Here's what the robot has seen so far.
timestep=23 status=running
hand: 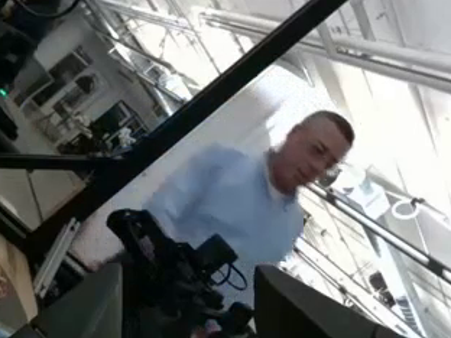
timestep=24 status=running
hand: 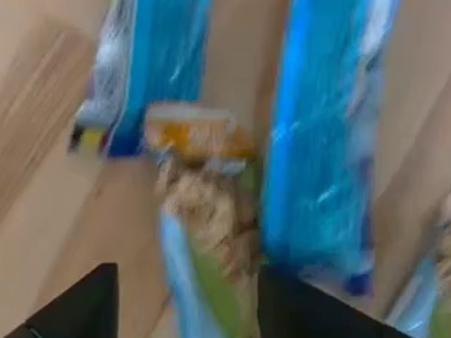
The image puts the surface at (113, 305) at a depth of 0.1 m.
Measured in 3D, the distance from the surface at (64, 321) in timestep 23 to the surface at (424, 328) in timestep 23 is 5.0 m.
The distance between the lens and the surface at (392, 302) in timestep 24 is 0.2 m.
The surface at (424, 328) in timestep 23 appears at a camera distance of 4.5 m.
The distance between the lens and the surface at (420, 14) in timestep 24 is 0.2 m.
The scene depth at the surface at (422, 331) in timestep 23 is 4.5 m.
